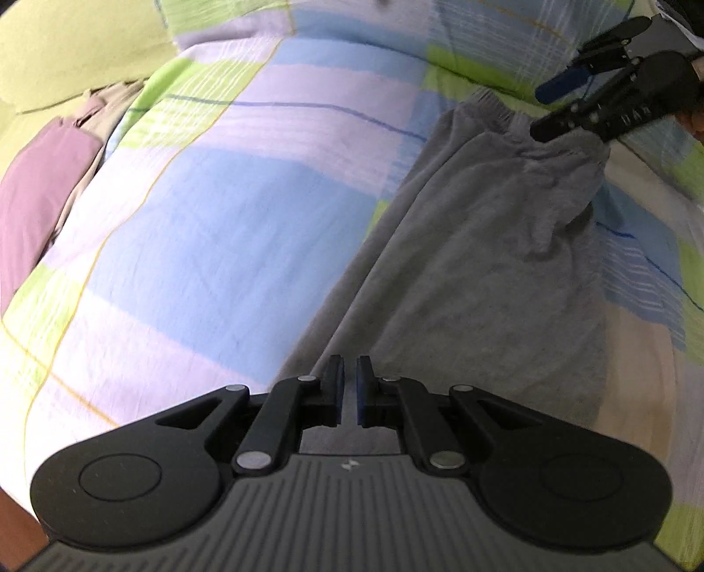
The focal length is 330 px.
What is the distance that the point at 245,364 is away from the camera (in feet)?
0.544

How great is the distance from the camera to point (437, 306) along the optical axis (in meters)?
0.177

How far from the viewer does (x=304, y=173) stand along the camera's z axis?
21.1 centimetres

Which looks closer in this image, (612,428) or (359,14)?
(612,428)

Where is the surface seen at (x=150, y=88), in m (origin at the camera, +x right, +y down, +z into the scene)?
(-0.226, -0.227, 0.261)

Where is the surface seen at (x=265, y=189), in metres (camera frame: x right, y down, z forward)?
(-0.058, -0.068, 0.205)

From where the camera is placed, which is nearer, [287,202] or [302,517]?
[302,517]

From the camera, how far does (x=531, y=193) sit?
207mm

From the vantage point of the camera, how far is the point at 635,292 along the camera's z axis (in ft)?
0.623

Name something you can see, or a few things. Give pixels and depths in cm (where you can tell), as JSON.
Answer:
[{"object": "folded mauve garment", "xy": [40, 194]}, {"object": "ribbed elastic waistband", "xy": [519, 127], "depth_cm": 22.9}]

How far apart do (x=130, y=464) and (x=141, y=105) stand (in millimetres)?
364

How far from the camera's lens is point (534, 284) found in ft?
0.615

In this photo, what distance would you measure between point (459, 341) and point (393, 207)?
0.091m

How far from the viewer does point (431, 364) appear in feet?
0.550

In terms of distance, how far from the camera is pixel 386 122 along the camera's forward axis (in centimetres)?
23.3

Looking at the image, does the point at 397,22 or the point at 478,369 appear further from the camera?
the point at 397,22

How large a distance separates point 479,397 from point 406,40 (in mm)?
328

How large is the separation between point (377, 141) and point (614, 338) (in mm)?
226
